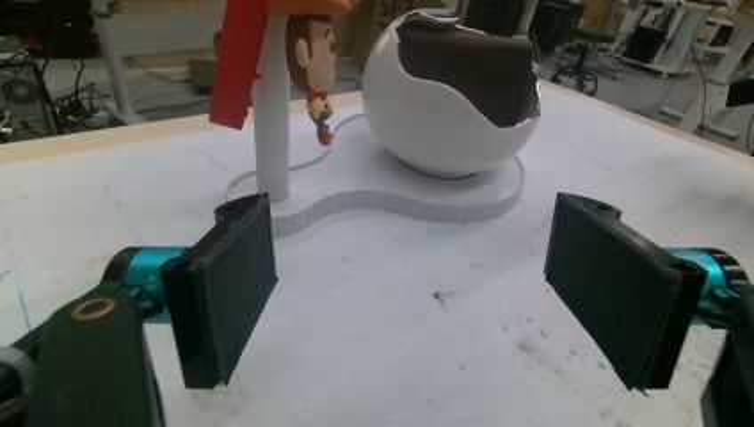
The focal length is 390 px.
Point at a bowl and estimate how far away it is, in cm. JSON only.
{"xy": [454, 91], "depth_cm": 23.4}
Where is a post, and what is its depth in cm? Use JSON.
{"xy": [269, 134], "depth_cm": 22.2}
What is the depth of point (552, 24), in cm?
283.6
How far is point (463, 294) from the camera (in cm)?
22.3
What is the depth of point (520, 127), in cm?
25.8
